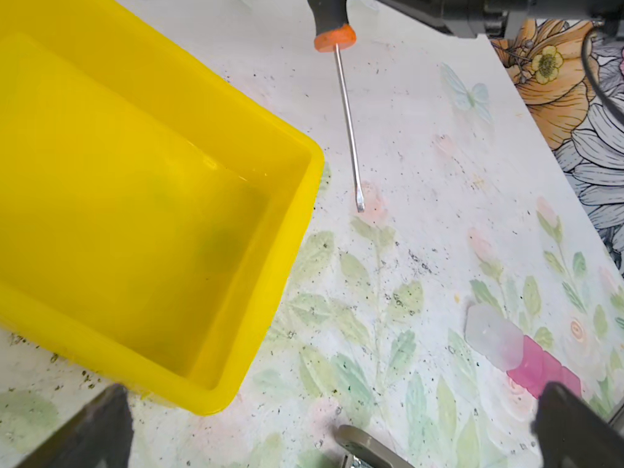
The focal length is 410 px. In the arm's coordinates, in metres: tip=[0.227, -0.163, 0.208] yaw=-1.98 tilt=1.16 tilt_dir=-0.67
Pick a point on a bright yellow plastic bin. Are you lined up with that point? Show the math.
Bright yellow plastic bin: at (0, 140)
Where the gripper would land, going straight down: (152, 465)
Offset right in the picture ~ -0.131 m
Offset up in the picture ~ 0.158 m
Picture right, in the arm's axes = (cos(yaw), sin(yaw)) = (cos(-1.98), sin(-1.98)) = (-0.398, -0.917)
Picture up, in the arm's axes = (-sin(yaw), cos(yaw)) = (0.917, -0.398)
Move = offset right * picture right + offset up * picture up = -0.131 * (-0.398, -0.917) + 0.158 * (0.917, -0.398) = (0.197, 0.057) m
Goal = tip + move = (0.227, -0.163) + (0.197, 0.057) = (0.424, -0.106) m
Length of the move = sqrt(0.197**2 + 0.057**2) = 0.205 m
Lined up (within 0.02 m)? 0.205 >= 0.02, so no
